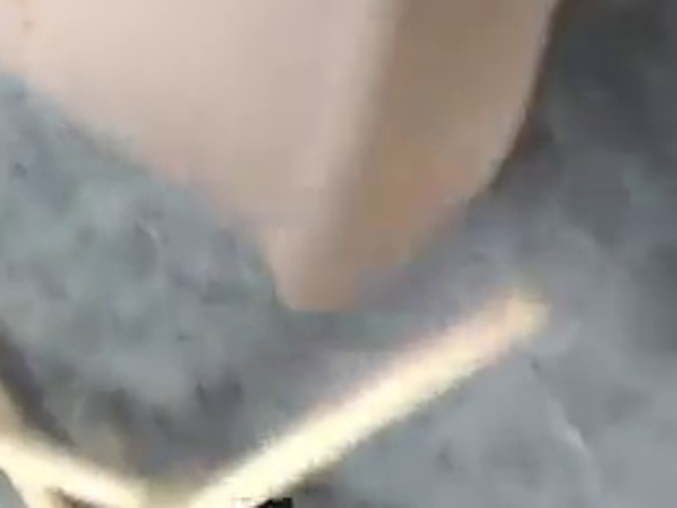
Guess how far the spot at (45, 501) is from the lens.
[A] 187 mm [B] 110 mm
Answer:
A
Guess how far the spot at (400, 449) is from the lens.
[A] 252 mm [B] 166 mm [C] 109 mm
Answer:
B
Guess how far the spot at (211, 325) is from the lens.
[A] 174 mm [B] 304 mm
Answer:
A
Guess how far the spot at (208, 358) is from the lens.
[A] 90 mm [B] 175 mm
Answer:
B
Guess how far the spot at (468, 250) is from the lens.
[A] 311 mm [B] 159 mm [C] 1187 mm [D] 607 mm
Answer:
B
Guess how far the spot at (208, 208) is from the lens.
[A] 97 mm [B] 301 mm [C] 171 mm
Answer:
C
